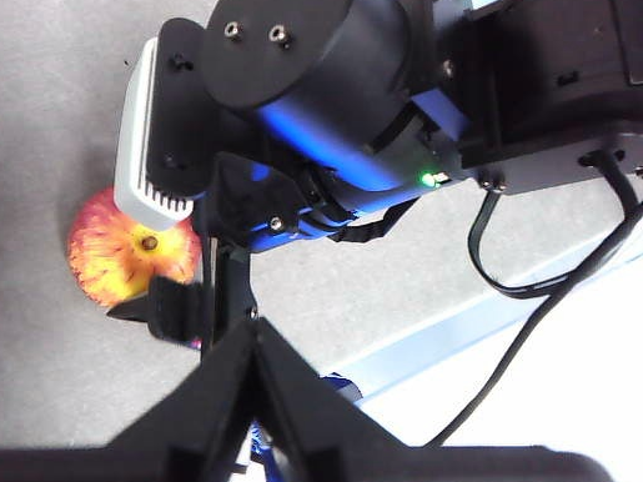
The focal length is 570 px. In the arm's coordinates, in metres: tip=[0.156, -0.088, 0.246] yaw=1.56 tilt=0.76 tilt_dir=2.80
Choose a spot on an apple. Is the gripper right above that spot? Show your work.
Apple: at (116, 252)
Where the gripper would land: (135, 405)
Gap right in the image ≈ -0.022 m
Gap up in the image ≈ 0.076 m
Image right, in the arm's axes = (cos(yaw), sin(yaw)) = (cos(1.56), sin(1.56)) = (0.011, 1.000)
Image up, in the arm's axes = (-sin(yaw), cos(yaw)) = (-1.000, 0.011)
Move = gap right × image right + gap up × image up = -0.022 × (0.011, 1.000) + 0.076 × (-1.000, 0.011) = (-0.076, -0.021) m
Target = tip + move = (0.156, -0.088) + (-0.076, -0.021) = (0.080, -0.109) m
Distance to move = √((-0.076)² + (-0.021)²) = 0.079 m
Lined up (within 0.02 m)? 0.079 ≥ 0.02, so no
